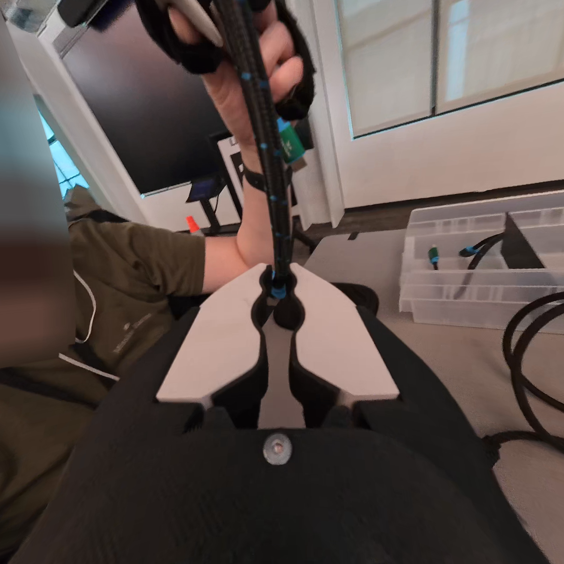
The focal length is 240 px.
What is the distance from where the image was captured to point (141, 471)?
0.155 ft

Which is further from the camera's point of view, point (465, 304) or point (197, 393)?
point (465, 304)

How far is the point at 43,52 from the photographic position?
8.403 feet

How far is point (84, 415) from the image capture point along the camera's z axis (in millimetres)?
307

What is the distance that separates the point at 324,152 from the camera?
234.5 centimetres

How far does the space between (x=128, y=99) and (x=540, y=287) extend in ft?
7.277

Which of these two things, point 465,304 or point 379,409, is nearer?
point 379,409

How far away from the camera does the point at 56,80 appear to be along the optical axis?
8.991ft

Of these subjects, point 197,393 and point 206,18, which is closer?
point 197,393

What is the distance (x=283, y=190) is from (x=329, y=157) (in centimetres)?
270.9

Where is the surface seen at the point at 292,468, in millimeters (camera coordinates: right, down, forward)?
(2, 36, 48)

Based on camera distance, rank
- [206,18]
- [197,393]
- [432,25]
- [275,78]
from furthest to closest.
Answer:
[432,25] → [275,78] → [206,18] → [197,393]

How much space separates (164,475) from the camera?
0.047 m

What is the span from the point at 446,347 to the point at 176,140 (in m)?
1.895

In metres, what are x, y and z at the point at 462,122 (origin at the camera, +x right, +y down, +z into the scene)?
(1.534, -1.356, 2.049)

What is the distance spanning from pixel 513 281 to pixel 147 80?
2019 millimetres

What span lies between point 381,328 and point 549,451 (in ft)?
0.877

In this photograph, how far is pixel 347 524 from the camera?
4.1 cm

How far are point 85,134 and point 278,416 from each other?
427.8cm

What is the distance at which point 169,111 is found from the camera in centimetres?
151.3

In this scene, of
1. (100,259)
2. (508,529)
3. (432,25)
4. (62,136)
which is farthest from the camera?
(62,136)

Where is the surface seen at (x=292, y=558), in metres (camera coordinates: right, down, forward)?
(0.002, 0.043, 0.038)

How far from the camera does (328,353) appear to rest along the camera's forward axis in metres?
0.076
